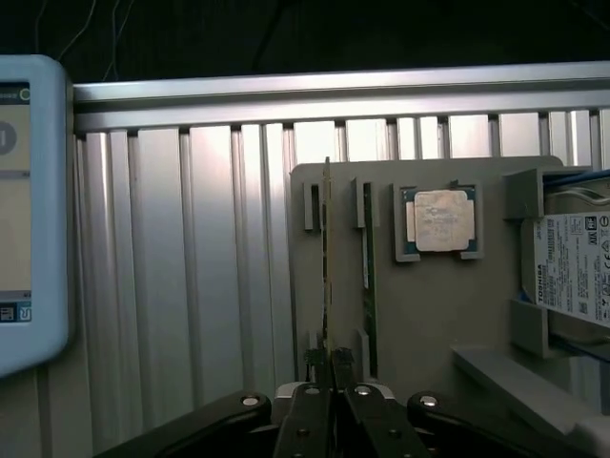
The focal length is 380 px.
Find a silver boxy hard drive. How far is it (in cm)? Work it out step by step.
Position in the image: (577, 268)
Endpoints: (565, 178), (565, 338)
Size in the image = 338 − 178 = 160 px
Actual size ≈ 9.9 cm
Depth = focal length × actual size ÷ size in the image = 380 × 9.9 ÷ 160 = 23.5 cm
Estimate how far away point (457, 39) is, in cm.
112.8
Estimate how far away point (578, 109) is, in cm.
29.2
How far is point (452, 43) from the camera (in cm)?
112.7
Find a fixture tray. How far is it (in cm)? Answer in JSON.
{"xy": [429, 316], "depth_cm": 28.1}
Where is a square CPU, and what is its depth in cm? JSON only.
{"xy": [443, 219], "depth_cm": 26.7}
